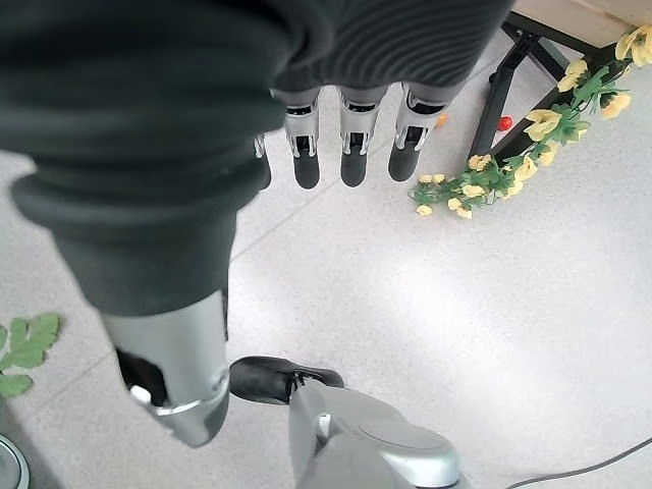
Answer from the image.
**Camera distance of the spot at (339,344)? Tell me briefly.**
Approximately 56.6 cm.

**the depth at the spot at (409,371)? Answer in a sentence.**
It's roughly 56.0 cm from the lens.

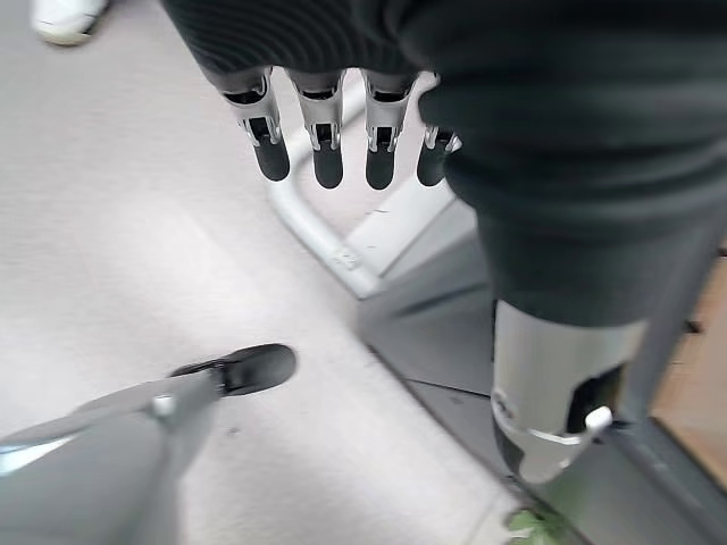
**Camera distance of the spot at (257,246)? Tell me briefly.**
Approximately 59.6 cm.

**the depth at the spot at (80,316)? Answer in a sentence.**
It's roughly 52.6 cm from the lens.

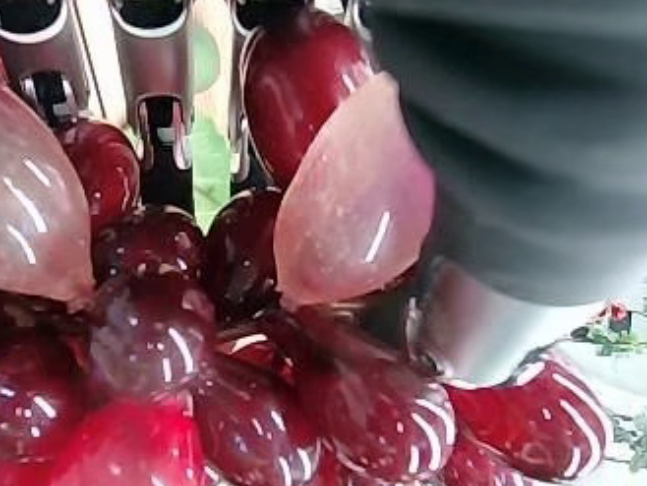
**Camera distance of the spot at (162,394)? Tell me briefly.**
Approximately 8.4 cm.

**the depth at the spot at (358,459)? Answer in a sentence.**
It's roughly 9.0 cm from the lens.

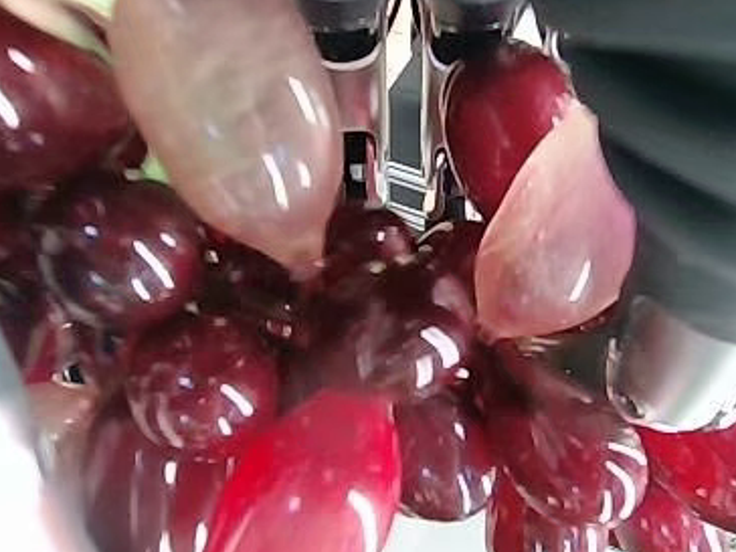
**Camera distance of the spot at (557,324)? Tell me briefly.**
Approximately 8.5 cm.

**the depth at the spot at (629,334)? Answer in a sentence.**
It's roughly 7.4 cm from the lens.

